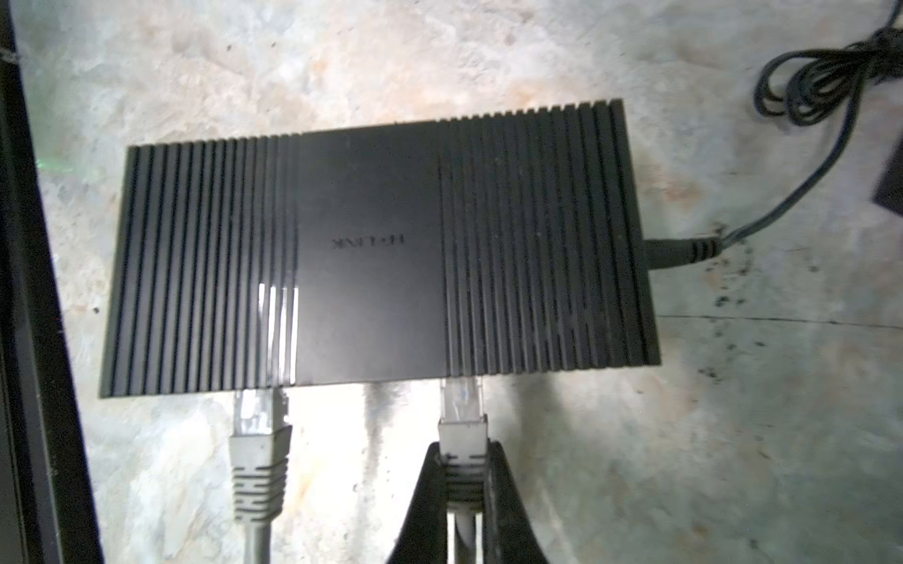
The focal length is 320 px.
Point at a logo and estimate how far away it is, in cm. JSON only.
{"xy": [393, 239], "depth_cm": 9.0}
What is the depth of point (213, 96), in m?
0.164
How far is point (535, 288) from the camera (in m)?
0.084
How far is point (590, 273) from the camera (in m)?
0.084
